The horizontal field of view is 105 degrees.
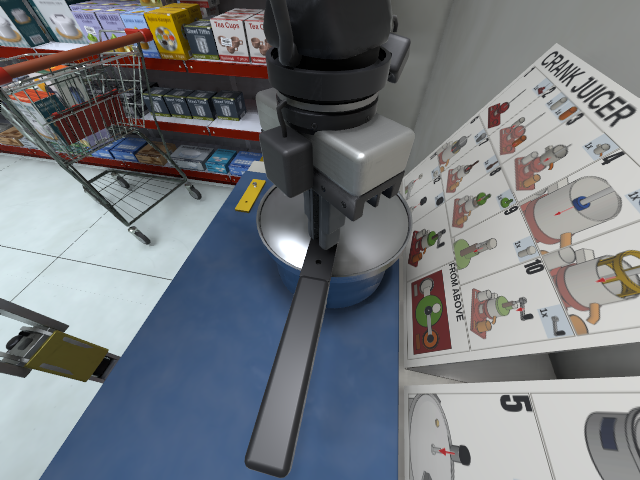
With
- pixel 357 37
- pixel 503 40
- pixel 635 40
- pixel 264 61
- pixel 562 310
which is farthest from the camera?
pixel 264 61

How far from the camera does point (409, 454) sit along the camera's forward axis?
0.861 ft

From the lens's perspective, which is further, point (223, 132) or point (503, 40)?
point (223, 132)

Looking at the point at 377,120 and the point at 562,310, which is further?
the point at 562,310

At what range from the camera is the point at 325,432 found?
0.274 meters

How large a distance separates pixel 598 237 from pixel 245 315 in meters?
0.393

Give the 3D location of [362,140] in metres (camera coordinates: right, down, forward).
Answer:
(0.023, -0.055, 0.135)

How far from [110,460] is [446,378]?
39.3 centimetres

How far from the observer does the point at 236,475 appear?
0.825ft

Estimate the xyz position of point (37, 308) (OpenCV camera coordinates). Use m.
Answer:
(-1.458, 0.354, 1.267)

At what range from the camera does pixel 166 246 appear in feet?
4.996

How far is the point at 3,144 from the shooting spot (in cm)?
202.0

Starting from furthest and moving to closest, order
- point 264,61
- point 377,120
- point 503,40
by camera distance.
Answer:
point 264,61 → point 503,40 → point 377,120

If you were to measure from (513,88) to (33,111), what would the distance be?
1923 millimetres

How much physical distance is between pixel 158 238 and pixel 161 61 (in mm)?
971

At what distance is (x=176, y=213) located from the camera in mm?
1705

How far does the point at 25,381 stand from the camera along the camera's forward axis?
41.67 inches

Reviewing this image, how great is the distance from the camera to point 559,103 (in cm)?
30.3

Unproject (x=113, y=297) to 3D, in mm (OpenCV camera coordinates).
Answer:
(-1099, 306, 1306)

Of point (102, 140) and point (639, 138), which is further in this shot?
point (102, 140)

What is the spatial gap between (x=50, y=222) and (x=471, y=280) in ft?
7.920

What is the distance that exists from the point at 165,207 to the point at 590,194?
2.036 m

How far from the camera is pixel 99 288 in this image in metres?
1.339
